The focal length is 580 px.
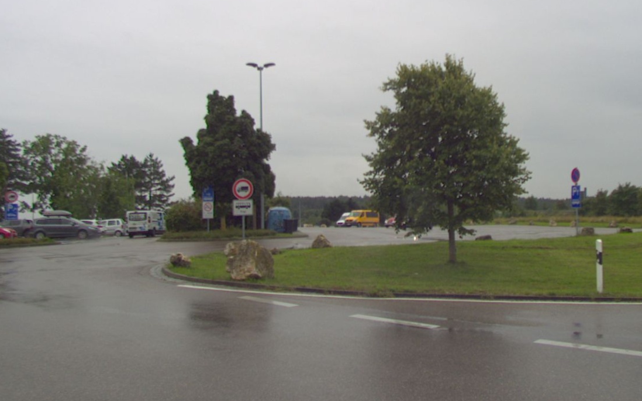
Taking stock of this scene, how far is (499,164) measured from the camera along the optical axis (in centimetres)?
1376

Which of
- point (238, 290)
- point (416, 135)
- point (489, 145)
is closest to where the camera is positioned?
point (238, 290)

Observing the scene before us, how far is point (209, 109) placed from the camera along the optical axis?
32516mm

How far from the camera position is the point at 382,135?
15.7m

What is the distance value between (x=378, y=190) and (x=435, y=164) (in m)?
1.70

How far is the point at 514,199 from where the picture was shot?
1367 cm

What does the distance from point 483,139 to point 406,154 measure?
207cm

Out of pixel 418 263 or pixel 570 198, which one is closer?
pixel 418 263

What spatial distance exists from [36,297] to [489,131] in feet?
36.7

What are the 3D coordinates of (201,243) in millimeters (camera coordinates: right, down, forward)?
(-6140, 2159, 30745)

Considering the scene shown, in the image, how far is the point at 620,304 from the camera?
10.2 meters

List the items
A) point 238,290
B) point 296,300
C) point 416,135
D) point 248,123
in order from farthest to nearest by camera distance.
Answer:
point 248,123 → point 416,135 → point 238,290 → point 296,300

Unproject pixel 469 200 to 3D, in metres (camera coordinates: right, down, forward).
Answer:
(3.75, -0.01, 14.51)

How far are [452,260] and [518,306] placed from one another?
6.25 m

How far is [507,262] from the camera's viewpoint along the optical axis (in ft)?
56.0

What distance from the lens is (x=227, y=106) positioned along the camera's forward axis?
3249 centimetres

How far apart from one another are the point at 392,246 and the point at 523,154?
5500mm

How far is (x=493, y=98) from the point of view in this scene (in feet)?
49.7

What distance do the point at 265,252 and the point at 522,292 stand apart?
5.66 metres

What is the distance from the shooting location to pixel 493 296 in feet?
36.0

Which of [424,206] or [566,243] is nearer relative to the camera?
[424,206]

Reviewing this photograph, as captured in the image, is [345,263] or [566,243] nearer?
[345,263]

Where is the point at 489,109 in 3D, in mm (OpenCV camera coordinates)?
(4250, -2236, 14402)
